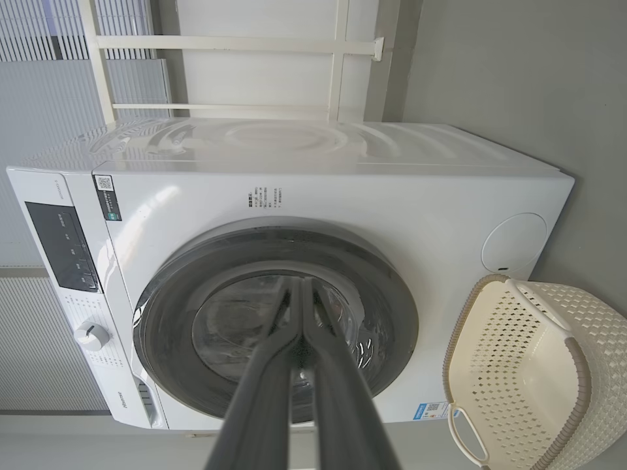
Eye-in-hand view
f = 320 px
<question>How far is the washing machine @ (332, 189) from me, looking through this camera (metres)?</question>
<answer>Maybe 0.425 m.</answer>
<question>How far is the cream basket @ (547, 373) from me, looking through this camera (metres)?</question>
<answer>Maybe 0.540 m.</answer>
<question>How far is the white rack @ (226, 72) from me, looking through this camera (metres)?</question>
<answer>Maybe 1.064 m.</answer>
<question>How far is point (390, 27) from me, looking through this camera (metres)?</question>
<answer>Maybe 0.979 m.</answer>
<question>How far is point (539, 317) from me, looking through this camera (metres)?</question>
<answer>Maybe 0.374 m.</answer>
